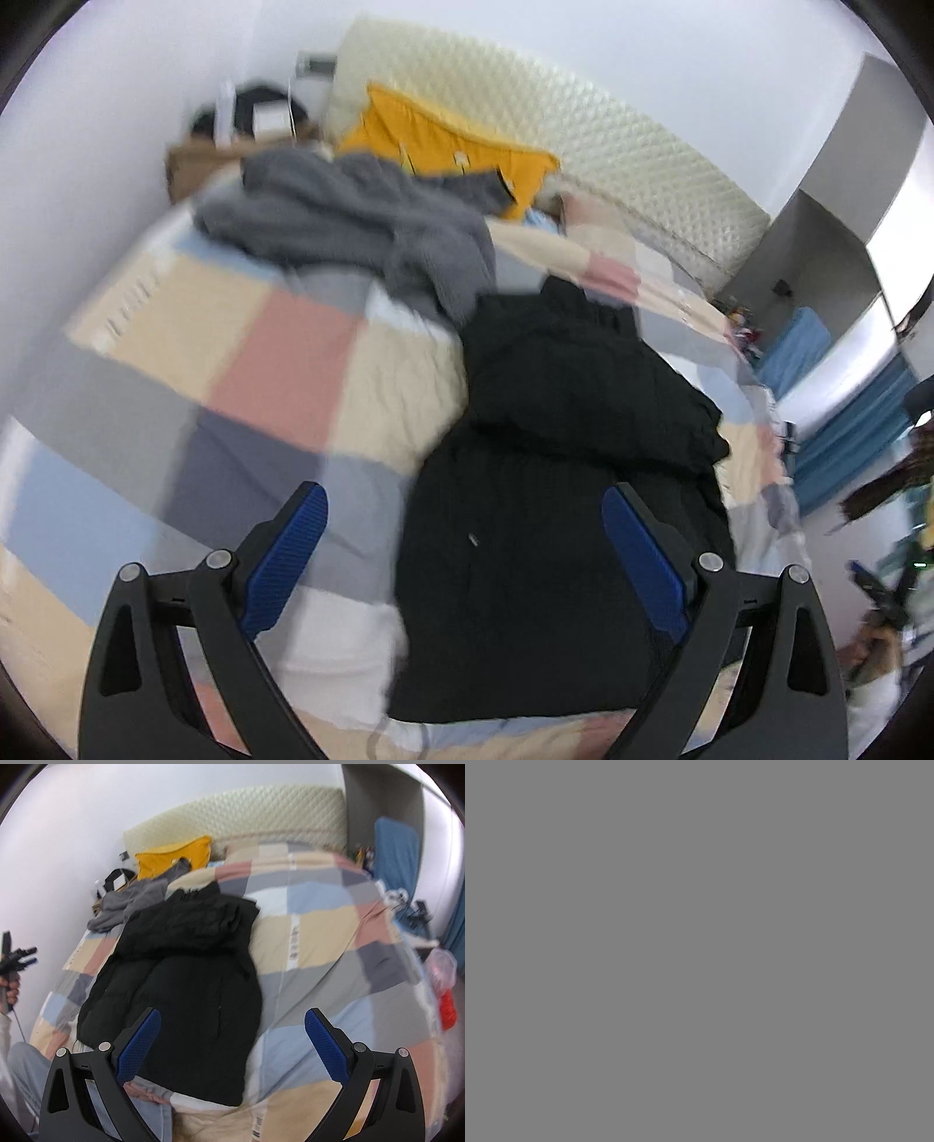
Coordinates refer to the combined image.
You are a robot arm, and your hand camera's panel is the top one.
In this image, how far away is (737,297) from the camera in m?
1.306

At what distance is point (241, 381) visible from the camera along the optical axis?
39.6cm

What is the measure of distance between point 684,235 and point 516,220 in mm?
762

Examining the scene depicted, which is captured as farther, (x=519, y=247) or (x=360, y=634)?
(x=519, y=247)

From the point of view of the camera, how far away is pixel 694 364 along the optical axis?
0.796 meters

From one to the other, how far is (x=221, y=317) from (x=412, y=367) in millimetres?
300

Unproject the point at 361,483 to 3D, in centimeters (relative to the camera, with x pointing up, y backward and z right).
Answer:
(-10.7, -37.0, -11.0)

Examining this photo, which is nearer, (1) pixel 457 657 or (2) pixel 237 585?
(2) pixel 237 585

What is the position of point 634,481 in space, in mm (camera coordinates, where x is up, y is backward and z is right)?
(-134, -445, 237)

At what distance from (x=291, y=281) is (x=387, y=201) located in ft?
0.908

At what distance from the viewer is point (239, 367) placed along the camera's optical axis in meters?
0.405

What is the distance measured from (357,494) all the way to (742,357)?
127.6cm

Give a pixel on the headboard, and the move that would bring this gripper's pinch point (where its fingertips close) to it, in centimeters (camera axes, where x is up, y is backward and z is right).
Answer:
(584,141), offset (84.7, -81.7, 40.5)

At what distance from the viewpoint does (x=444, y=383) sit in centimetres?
51.2

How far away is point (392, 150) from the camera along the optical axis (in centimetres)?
86.1

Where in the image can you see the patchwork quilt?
(280,375)

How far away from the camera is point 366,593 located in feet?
0.990

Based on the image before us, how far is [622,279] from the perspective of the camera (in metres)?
0.868

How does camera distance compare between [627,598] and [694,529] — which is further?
[694,529]
